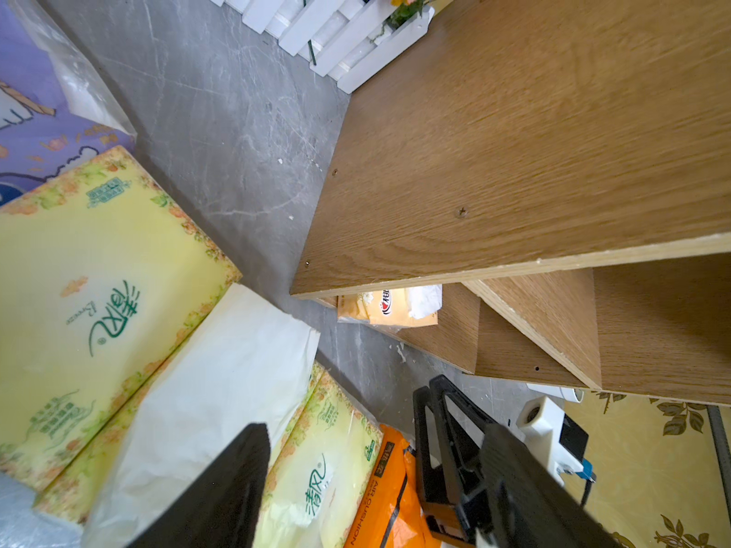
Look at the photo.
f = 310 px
- Camera-to-pixel [639, 144] range?
- roughly 121 millimeters
- Tell me the distance between pixel [114, 123] and pixel [380, 116].
- roughly 201 millimeters
- What's the depth to pixel [114, 123]?
- roughly 166 millimeters
- Determine the additional camera distance of pixel [7, 520] over pixel [34, 509].
- roughly 26 millimeters
